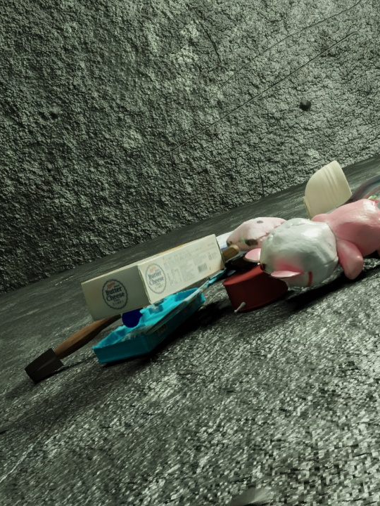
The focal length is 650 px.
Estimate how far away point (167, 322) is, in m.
0.987
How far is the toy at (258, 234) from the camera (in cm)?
105.7
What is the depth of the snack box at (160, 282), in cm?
93.3
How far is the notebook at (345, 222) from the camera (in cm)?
127.4
